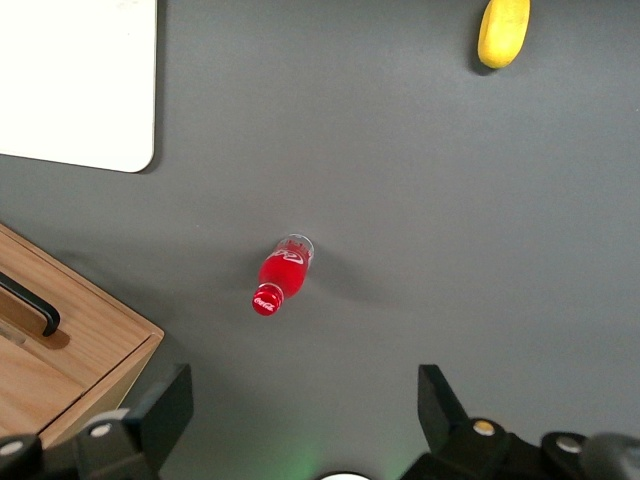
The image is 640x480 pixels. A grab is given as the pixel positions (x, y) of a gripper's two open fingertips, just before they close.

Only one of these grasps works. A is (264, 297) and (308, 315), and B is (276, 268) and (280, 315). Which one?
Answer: B

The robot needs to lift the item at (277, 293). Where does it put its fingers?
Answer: [[250, 281], [292, 303]]

